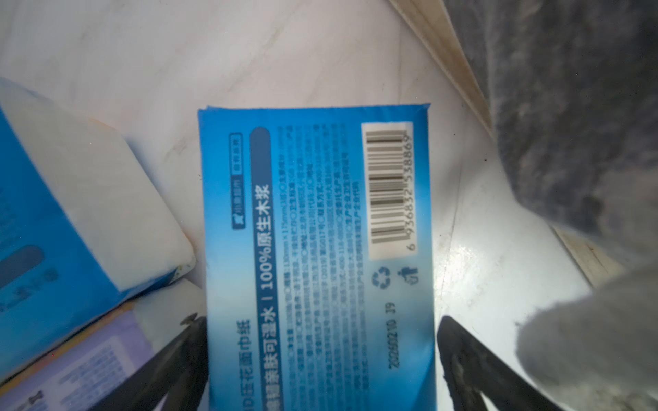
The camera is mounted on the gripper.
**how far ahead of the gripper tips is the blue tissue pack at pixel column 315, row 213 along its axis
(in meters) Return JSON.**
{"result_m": 0.008}

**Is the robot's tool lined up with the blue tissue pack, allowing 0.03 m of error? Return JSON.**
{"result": false}

